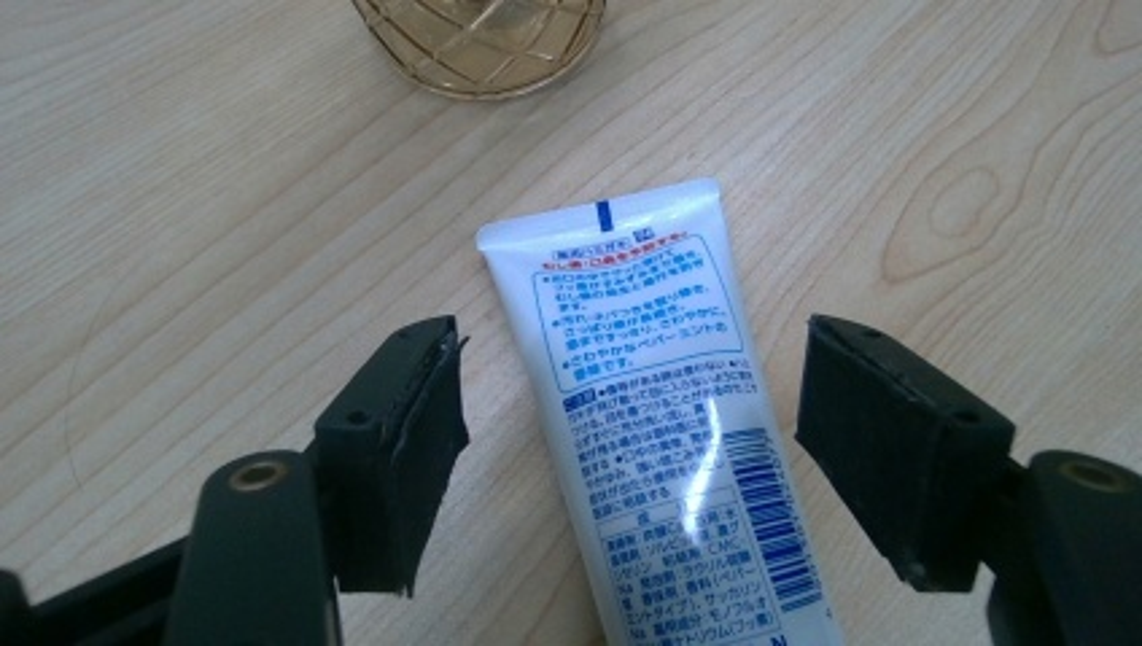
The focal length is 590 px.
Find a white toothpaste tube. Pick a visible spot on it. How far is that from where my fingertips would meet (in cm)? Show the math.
Where the fingertips would meet: at (621, 362), depth ~ 11.4 cm
White toothpaste tube: at (642, 405), depth ~ 11.5 cm
Forward = object depth - fingertip depth = 11.5 - 11.4 = 0.1 cm
Right of the fingertips ~ 0.4 cm
Down from the fingertips ~ 0.9 cm
Total distance = sqrt(forward**2 + right**2 + down**2) = sqrt(0.1**2 + 0.4**2 + 0.9**2) = 1.0 cm
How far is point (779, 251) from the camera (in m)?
0.151
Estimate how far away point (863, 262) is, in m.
0.150
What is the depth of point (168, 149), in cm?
16.5
